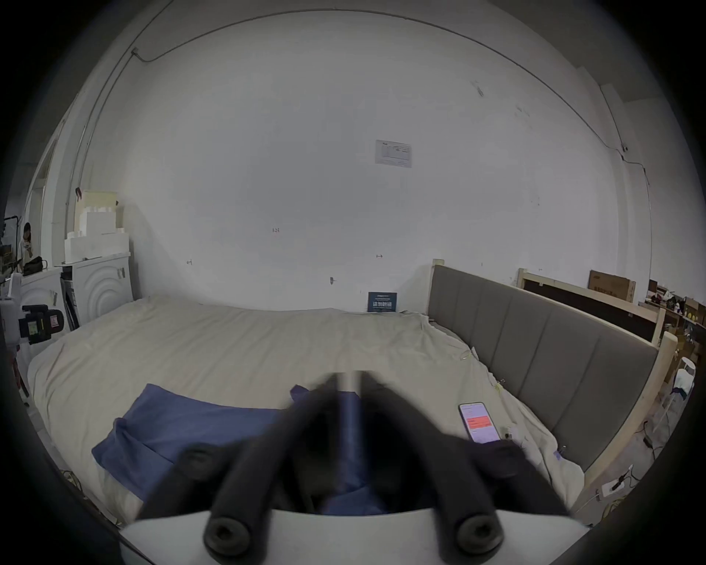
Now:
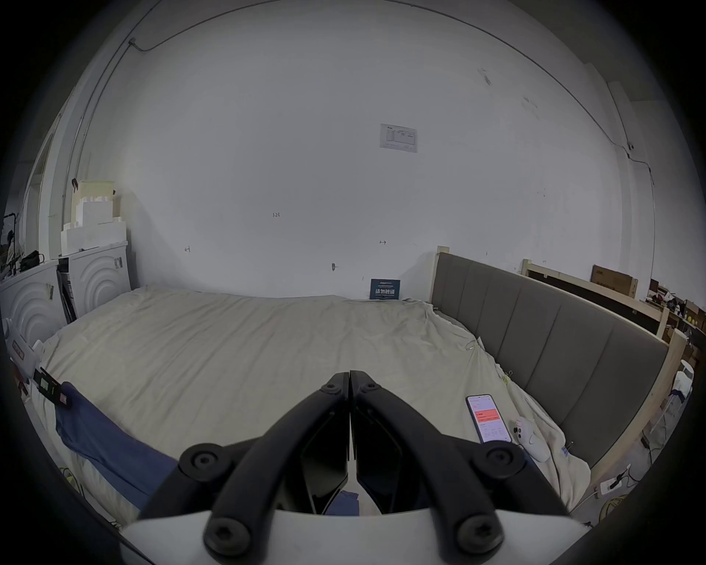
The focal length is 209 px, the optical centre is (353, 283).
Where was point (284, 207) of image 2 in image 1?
[283, 223]
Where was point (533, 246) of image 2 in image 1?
[528, 255]
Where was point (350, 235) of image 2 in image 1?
[348, 250]
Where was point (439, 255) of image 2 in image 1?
[434, 267]
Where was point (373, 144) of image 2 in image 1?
[368, 160]
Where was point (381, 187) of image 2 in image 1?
[377, 203]
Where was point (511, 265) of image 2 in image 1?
[507, 274]
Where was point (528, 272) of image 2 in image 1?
[524, 280]
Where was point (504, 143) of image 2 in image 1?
[497, 154]
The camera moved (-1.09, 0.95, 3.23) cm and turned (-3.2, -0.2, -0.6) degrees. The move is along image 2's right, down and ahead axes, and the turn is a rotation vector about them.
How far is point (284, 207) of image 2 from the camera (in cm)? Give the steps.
In image 1: (283, 223)
Lens distortion: small
Without the rotation = (283, 223) rotated by (3.2, 0.2, 0.6) degrees = (283, 209)
Disparity in y = 209 - 207 = 2 px, too small to triangulate
Depth by eye: about 106.6 cm
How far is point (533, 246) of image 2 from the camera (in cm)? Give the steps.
In image 1: (528, 255)
Lens distortion: too large to triangulate
Depth by eye: about 123.3 cm
